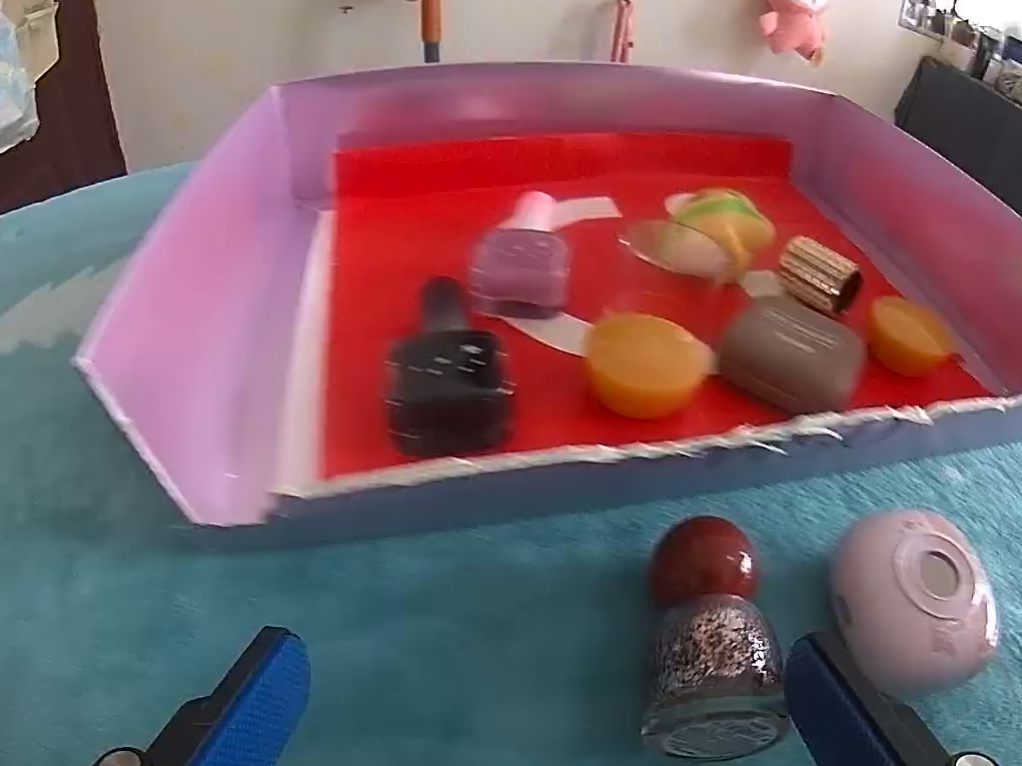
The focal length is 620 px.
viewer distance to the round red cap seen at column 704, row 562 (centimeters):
13.7
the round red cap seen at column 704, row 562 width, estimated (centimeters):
2.6
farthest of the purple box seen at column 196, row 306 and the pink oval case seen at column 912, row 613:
purple box
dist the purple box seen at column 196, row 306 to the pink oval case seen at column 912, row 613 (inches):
8.1
